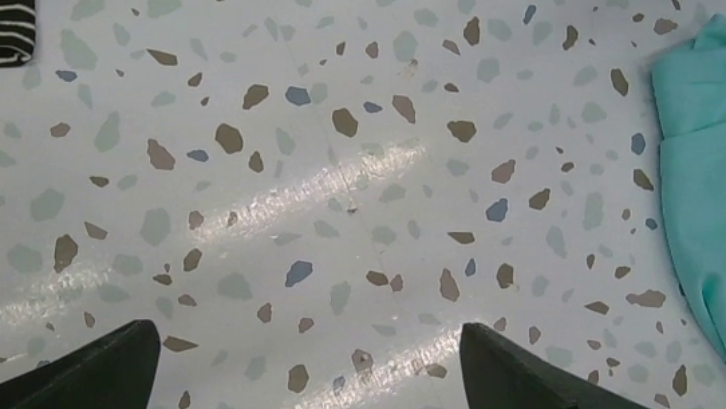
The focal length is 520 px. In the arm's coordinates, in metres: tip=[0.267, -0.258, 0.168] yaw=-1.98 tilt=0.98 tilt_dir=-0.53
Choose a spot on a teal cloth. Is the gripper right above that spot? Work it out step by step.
Teal cloth: at (705, 81)
Spot straight below the gripper: (270, 322)
Offset right in the picture ≈ 0.285 m
Offset up in the picture ≈ 0.160 m
Picture right, in the arm's axes = (cos(yaw), sin(yaw)) = (cos(-1.98), sin(-1.98)) = (-0.398, -0.917)
Picture up, in the arm's axes = (-sin(yaw), cos(yaw)) = (0.917, -0.398)
Move = offset right × picture right + offset up × picture up = 0.285 × (-0.398, -0.917) + 0.160 × (0.917, -0.398) = (0.033, -0.325) m
New position = tip + move = (0.267, -0.258) + (0.033, -0.325) = (0.300, -0.583) m
Length of the move = √(0.033² + (-0.325)²) = 0.327 m
Lined up (within 0.02 m)? 0.327 ≥ 0.02, so no
